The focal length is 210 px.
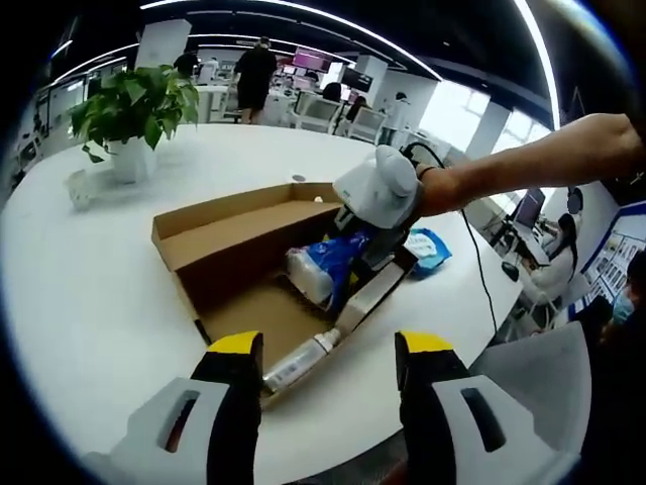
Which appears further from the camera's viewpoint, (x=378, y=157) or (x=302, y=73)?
(x=302, y=73)

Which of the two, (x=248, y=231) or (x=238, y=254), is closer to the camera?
(x=238, y=254)

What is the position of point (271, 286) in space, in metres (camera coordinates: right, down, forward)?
(-0.087, 0.066, 0.297)

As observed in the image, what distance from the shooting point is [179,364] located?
0.170 metres

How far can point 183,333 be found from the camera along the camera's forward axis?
19.9 centimetres

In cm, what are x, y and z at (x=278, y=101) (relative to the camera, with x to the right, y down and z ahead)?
(-75.4, -197.6, 250.4)

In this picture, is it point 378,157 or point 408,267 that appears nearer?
point 378,157

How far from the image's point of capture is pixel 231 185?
460mm

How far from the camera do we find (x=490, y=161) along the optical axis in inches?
7.10

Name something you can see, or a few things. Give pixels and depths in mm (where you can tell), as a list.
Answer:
- plant [136, 106]
- white table [91, 303]
- blue pack [323, 268]: 260 mm
- bottle [298, 364]: 200 mm
- box [237, 237]: 242 mm

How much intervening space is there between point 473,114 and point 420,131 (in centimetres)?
164.6

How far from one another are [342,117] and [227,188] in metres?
3.330

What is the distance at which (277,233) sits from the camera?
0.268m

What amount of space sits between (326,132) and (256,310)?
272.8 cm

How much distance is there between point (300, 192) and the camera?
0.439 metres

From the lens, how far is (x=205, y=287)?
21.7 cm

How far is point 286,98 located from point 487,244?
9.976 feet

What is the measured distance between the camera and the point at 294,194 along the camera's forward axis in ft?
1.475
